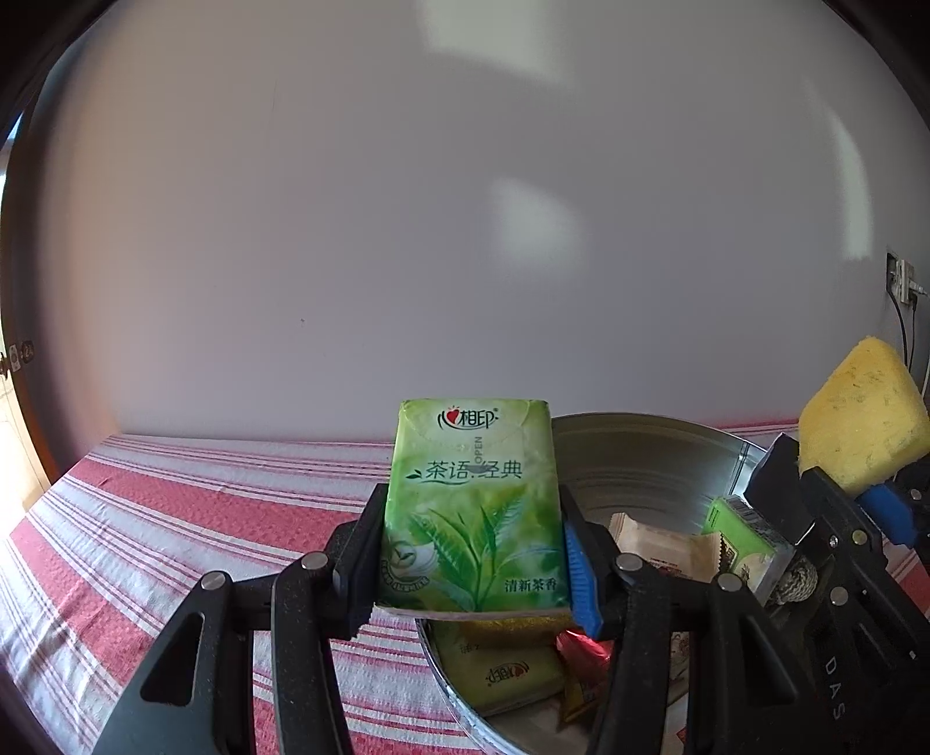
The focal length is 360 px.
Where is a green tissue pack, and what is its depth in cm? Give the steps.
Location: (474, 500)
Edge pixels: (386, 505), (559, 505)
Apparent size = 559 − 386 = 173 px
Actual size ≈ 4.8 cm
Depth = focal length × actual size ÷ apparent size = 360 × 4.8 ÷ 173 = 10.0 cm
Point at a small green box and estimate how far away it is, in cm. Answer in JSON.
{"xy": [744, 538], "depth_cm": 14.0}
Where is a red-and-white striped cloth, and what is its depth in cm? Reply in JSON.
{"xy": [192, 511], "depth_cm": 25.4}
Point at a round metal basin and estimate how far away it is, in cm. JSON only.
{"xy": [651, 459], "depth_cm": 25.6}
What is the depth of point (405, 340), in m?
0.338
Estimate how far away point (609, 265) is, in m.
0.297
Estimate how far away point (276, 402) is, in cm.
37.4
